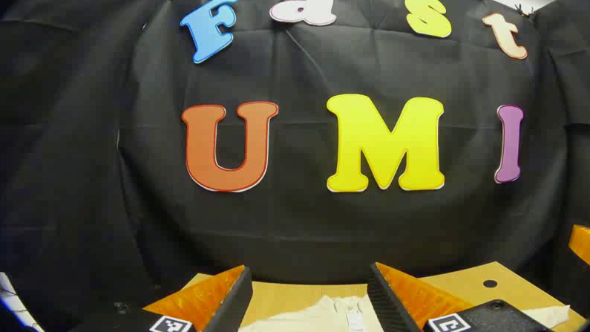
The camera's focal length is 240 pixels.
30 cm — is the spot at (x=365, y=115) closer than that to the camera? no
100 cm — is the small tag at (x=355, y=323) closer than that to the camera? yes
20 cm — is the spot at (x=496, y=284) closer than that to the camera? no
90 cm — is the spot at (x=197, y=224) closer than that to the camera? yes
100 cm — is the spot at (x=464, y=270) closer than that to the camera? yes
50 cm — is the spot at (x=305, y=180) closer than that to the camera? no
